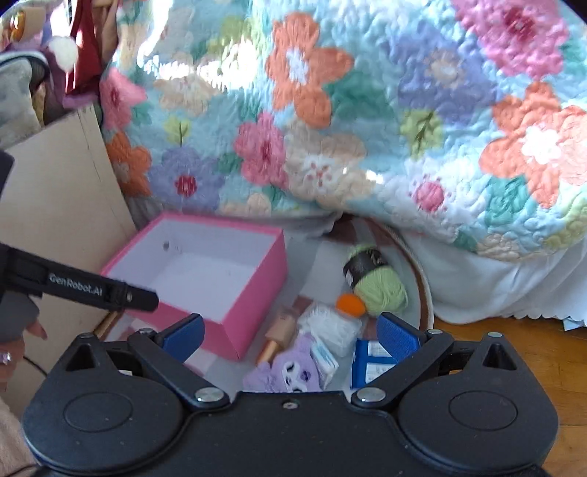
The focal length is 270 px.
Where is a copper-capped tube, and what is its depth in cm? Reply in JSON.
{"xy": [276, 339], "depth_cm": 37.4}
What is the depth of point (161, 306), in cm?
34.7
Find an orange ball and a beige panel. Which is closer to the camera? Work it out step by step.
Orange ball: pixel (352, 304), depth: about 40.3 cm
Beige panel: pixel (59, 205), depth: about 32.7 cm
Compare the depths: 32.7 < 40.3
Closer to the camera: beige panel
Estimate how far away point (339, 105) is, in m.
0.293
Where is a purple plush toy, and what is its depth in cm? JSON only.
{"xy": [285, 370], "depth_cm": 32.1}
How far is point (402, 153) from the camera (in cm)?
31.7
